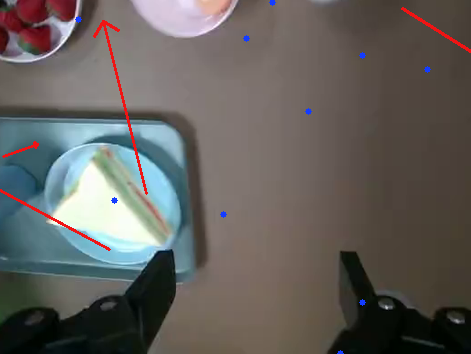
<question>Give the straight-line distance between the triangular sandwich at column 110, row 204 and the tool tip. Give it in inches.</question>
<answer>13.4</answer>
